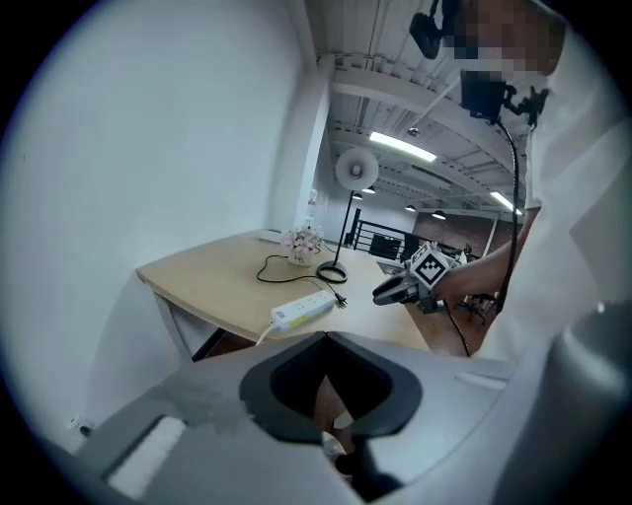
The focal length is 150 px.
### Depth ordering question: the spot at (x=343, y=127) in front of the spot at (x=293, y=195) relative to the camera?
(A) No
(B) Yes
A

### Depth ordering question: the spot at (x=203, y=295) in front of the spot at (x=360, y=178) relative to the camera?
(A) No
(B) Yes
B

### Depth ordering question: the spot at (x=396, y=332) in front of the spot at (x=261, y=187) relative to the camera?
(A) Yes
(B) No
A

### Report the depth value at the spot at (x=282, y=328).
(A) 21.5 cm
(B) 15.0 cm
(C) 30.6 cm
C

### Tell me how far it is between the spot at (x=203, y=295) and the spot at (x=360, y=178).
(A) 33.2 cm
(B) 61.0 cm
B

